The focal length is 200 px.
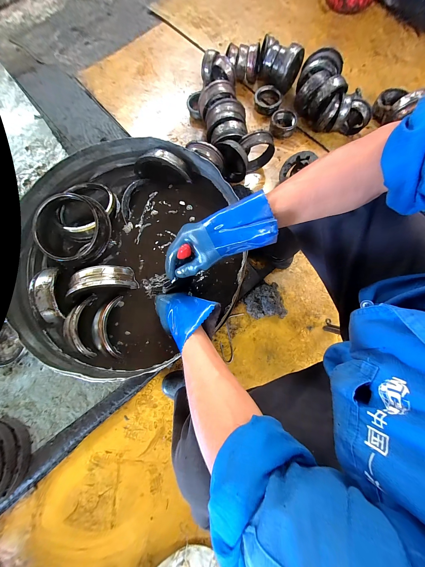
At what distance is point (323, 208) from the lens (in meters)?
0.322

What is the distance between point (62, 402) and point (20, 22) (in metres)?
2.309

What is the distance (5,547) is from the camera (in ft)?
2.085

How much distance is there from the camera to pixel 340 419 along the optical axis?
0.205m

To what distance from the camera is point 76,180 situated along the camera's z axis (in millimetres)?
553

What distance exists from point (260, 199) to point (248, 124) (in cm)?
110.1

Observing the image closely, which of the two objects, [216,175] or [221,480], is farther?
[216,175]

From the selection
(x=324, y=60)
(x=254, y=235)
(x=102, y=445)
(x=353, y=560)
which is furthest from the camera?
(x=324, y=60)

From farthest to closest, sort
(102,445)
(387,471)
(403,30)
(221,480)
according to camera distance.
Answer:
(403,30) → (102,445) → (221,480) → (387,471)

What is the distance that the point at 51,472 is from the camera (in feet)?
2.242

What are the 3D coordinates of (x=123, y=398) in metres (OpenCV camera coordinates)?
(-0.328, 0.425, 0.735)

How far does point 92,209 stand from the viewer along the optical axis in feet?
1.562

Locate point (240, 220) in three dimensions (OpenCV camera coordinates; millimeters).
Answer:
(47, -105, 333)

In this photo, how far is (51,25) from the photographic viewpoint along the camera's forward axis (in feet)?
4.225

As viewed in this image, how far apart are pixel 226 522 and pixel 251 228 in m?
0.340

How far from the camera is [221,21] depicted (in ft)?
4.525

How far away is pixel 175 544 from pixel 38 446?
561mm

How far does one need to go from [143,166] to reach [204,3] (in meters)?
1.958

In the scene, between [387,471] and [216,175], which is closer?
[387,471]

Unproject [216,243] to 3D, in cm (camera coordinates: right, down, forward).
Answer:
(0.6, -6.9, 34.3)

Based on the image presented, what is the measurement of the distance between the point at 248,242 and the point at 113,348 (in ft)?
1.244

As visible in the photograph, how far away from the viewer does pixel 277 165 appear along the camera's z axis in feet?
3.307

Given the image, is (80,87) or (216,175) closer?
(216,175)
